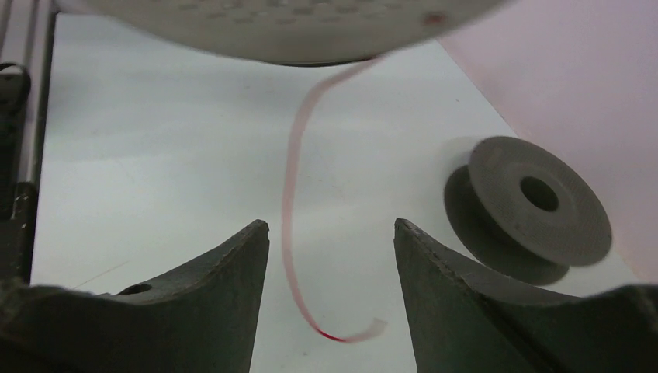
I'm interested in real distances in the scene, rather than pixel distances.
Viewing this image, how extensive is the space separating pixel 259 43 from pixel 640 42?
1.981ft

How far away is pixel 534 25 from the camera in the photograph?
57.4cm

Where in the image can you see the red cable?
(290, 194)

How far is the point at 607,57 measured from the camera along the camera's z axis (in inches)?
19.25

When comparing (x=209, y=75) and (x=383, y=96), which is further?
(x=383, y=96)

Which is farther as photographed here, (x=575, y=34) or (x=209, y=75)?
(x=575, y=34)

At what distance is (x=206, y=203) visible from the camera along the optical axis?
1.196ft

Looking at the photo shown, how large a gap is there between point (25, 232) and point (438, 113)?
57.1 cm

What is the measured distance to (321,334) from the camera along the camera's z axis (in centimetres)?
31.6

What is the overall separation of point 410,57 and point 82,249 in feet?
2.060

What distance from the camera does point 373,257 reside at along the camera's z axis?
380 mm

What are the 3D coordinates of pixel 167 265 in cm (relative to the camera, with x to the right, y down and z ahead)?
(-15.6, 7.4, 31.6)

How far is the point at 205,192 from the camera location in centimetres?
37.2

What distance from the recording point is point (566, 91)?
0.545m

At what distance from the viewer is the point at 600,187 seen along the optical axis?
1.712 feet

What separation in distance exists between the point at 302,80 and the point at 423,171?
239 millimetres

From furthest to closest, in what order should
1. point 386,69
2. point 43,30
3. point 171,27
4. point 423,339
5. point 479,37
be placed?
1. point 479,37
2. point 386,69
3. point 43,30
4. point 423,339
5. point 171,27

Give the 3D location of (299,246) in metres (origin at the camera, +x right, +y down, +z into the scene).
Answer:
(-0.035, 0.064, 0.363)
